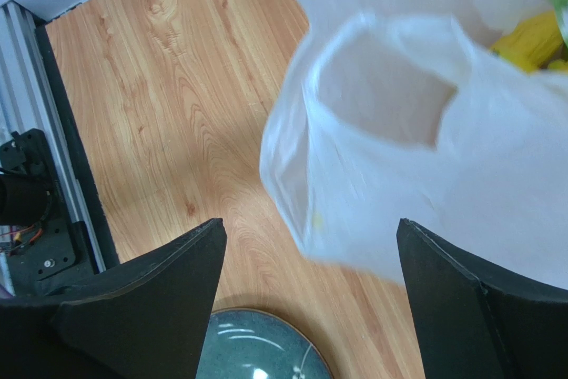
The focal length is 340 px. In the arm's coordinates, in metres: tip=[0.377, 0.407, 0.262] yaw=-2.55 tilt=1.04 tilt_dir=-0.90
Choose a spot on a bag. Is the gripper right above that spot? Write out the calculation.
Bag: pixel (486, 206)
Where the gripper would land: (340, 235)
Gap right in the picture ≈ 0.119 m
Gap up in the picture ≈ 0.020 m
Picture right, in the arm's axes = (cos(yaw), sin(yaw)) = (cos(-2.55), sin(-2.55)) = (-0.830, -0.558)
Picture up, in the arm's axes = (-sin(yaw), cos(yaw)) = (0.558, -0.830)
Move = gap right · picture right + gap up · picture up = 0.119 · (-0.830, -0.558) + 0.020 · (0.558, -0.830) = (-0.088, -0.083) m
Target = tip + move = (0.377, 0.407) + (-0.088, -0.083) = (0.289, 0.324) m
Distance to move = √((-0.088)² + (-0.083)²) = 0.121 m
Lined up (within 0.02 m)? 0.121 ≥ 0.02, so no
